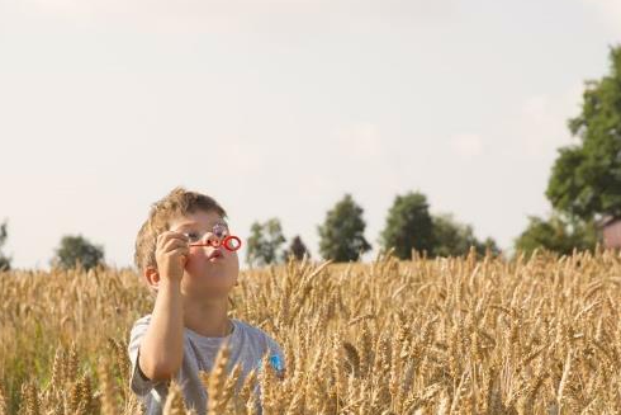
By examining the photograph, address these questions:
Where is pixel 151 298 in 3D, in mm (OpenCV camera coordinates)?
(-1027, 591, 8169)

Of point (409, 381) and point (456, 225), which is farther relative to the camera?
point (456, 225)

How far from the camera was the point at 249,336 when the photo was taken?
3.58 m

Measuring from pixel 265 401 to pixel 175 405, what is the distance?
24cm

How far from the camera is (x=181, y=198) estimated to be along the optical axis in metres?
3.35

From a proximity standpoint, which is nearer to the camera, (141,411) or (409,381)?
(141,411)

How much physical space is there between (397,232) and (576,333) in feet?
142

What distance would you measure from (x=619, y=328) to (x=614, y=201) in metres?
41.4

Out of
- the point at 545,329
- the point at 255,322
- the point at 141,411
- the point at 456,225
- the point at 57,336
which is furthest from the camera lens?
the point at 456,225

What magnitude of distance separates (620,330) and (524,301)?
53.1 inches

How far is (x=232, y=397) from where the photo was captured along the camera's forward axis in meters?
1.88

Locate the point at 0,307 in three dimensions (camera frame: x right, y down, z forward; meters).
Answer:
(-2.01, 0.65, 8.27)

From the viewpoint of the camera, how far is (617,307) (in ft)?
14.5

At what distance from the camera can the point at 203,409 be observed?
3.39 meters

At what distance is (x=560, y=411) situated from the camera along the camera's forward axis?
95.5 inches

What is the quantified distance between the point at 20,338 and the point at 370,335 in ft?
16.1

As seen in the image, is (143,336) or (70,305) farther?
(70,305)

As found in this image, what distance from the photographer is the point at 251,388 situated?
76.5 inches

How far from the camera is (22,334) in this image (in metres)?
7.58

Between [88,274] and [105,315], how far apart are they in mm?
694

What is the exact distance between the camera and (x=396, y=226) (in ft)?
154

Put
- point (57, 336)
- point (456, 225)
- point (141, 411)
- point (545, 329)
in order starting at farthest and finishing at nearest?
point (456, 225), point (57, 336), point (545, 329), point (141, 411)

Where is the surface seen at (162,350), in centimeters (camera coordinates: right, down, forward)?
(-35, 34, 302)
